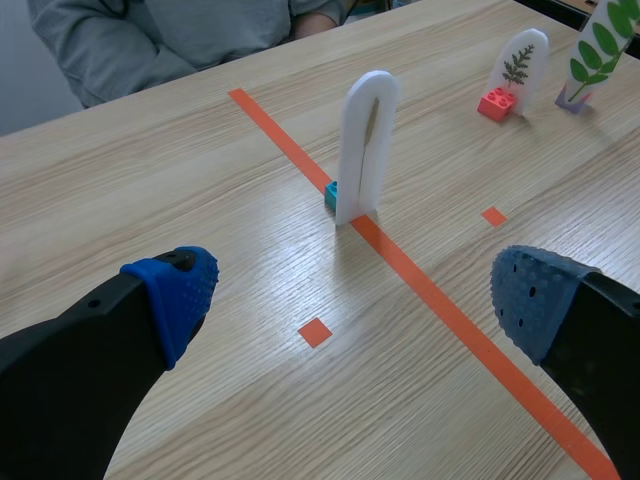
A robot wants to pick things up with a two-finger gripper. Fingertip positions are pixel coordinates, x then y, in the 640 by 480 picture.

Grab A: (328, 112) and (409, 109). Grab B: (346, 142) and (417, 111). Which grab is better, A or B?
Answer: A

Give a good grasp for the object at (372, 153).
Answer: [[331, 125], [404, 100]]

